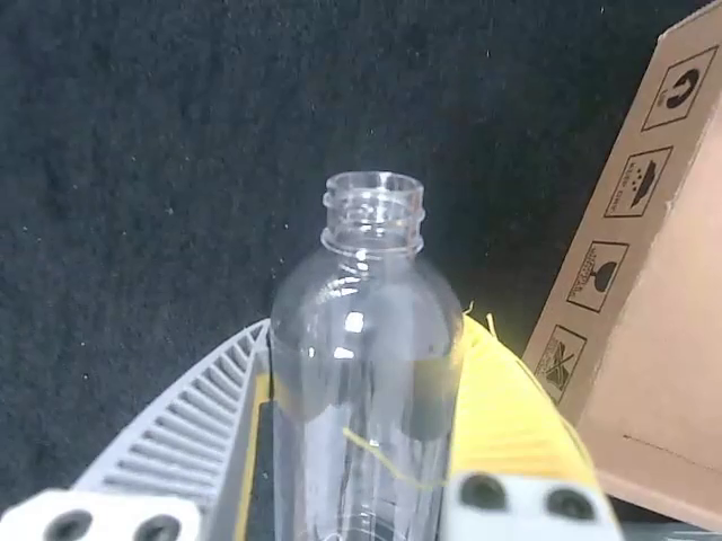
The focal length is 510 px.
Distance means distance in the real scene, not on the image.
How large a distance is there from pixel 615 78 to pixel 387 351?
0.143m

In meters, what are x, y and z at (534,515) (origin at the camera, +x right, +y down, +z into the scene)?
(0.026, 0.036, 0.073)

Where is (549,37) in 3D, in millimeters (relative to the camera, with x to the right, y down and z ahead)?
(71, -80, 182)

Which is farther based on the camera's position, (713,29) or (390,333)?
(713,29)

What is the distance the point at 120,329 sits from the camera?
18.4 centimetres

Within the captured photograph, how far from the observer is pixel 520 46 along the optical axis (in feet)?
0.595

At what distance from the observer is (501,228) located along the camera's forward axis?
0.614 feet

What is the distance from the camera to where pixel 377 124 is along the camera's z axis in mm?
181

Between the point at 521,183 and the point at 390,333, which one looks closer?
the point at 390,333

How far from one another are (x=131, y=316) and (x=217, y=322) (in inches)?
1.19

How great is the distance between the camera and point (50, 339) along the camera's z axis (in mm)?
184

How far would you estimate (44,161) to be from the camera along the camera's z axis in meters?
0.177

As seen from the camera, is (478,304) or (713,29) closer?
(713,29)

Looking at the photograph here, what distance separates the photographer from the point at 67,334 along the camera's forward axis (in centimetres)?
18.4

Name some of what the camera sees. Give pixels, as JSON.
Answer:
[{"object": "clear plastic bottle", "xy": [366, 382]}]

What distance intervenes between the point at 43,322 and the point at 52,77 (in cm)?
8.5

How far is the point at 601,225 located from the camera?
172 millimetres

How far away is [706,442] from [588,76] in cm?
14.5
